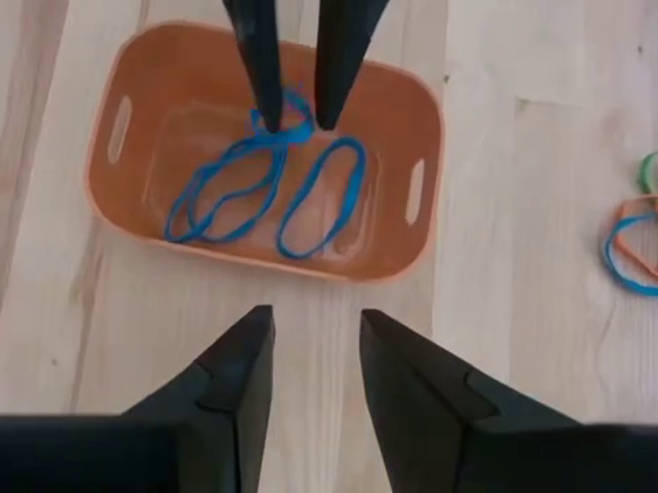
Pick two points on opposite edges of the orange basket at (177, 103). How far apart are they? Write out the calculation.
Real size ≈ 15.5 cm
Edges: (99, 118), (436, 191)
Apparent size = √((436 - 99)² + (191 - 118)²) = 345 px
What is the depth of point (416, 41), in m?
0.279
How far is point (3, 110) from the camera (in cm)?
25.0
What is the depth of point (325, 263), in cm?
24.6
